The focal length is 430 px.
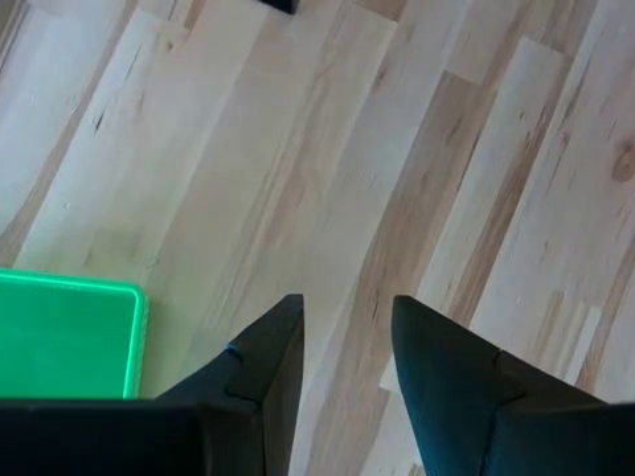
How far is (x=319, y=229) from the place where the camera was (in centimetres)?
30.5

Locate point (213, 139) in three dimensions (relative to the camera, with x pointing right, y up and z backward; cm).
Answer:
(-7.4, 7.0, -30.5)

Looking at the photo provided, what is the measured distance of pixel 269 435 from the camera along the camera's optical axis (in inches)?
2.39

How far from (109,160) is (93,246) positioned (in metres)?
0.061

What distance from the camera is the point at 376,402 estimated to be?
0.988 feet

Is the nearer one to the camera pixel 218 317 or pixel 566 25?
pixel 218 317

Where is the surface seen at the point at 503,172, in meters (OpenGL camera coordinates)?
(0.136, 0.048, -0.313)

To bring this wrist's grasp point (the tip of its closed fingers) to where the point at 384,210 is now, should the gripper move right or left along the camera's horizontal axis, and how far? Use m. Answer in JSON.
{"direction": "right", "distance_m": 0.038}

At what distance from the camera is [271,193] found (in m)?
0.305

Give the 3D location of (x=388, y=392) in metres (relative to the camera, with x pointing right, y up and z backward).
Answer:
(0.050, -0.109, -0.302)

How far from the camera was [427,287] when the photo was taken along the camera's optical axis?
306mm

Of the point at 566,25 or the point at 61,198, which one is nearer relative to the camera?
the point at 61,198

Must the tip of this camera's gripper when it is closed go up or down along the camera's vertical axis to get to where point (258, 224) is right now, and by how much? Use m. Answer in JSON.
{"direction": "up", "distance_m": 0.030}

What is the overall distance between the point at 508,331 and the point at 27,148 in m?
0.366

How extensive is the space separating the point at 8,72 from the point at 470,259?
35.5cm

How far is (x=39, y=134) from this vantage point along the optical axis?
0.983 ft

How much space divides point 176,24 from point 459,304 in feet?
0.941

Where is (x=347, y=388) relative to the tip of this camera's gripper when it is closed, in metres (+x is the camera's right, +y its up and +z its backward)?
(0.011, -0.086, -0.191)

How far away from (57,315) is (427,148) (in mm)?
286

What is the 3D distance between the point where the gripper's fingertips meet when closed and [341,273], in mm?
195

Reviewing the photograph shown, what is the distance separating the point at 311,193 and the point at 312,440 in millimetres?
174

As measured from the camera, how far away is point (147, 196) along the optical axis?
0.987 ft

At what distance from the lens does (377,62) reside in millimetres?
313

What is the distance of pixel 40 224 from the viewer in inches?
11.68
